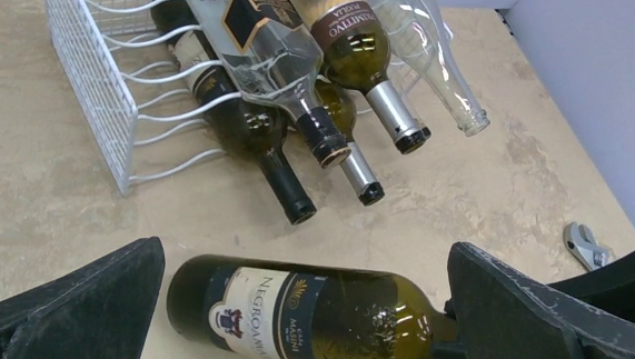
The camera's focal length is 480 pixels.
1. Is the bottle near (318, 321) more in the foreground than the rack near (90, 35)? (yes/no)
yes
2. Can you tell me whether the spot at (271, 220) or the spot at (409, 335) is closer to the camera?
the spot at (409, 335)
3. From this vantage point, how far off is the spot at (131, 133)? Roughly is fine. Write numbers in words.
three hundred sixty-eight millimetres
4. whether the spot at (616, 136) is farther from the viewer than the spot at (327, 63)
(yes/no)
yes
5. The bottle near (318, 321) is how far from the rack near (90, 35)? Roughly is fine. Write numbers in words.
two hundred seventy-eight millimetres
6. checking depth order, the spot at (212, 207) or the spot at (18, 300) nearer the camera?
the spot at (18, 300)
